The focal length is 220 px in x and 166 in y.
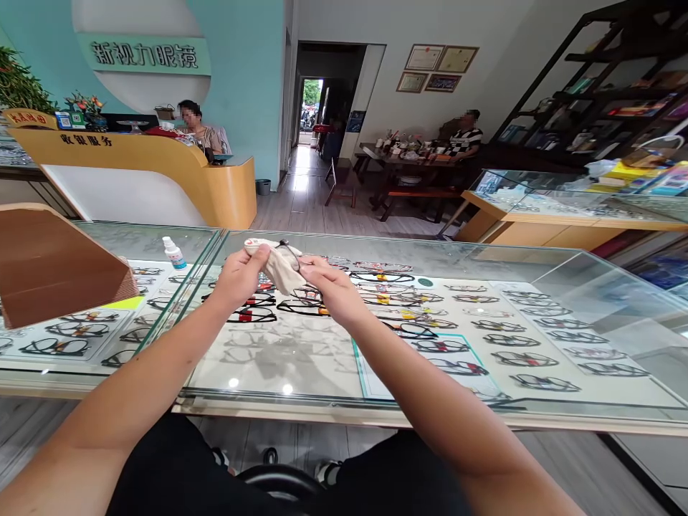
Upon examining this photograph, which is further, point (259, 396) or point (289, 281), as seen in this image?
point (259, 396)

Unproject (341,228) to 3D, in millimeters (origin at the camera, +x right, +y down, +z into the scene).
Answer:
(-53, -444, 2585)

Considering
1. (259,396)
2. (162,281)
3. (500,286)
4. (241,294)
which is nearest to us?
(241,294)

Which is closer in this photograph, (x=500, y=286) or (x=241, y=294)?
(x=241, y=294)

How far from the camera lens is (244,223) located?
2.126 meters

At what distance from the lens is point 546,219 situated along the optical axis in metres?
2.127

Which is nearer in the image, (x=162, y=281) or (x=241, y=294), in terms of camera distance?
(x=241, y=294)

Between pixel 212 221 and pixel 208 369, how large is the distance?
179.0cm

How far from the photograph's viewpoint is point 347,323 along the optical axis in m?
0.305

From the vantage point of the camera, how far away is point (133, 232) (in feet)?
2.640

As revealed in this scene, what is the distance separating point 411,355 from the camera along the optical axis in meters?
0.307

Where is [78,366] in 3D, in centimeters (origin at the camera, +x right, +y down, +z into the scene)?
(-60.3, 33.6, 37.3)

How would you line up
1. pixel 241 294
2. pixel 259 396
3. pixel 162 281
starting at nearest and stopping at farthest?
1. pixel 241 294
2. pixel 259 396
3. pixel 162 281

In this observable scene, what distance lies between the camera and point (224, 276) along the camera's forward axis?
0.270 m

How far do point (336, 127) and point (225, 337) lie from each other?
648.7 cm

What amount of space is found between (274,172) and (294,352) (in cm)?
326.2

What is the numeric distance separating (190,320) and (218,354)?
354 millimetres

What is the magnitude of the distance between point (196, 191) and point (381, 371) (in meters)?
2.002

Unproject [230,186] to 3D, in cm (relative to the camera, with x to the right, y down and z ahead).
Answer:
(-95.3, -81.2, 171.3)

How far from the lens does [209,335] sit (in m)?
0.257

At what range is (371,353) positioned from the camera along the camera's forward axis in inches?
12.10

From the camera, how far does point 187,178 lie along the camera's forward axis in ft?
4.870

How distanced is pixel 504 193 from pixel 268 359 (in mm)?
2598
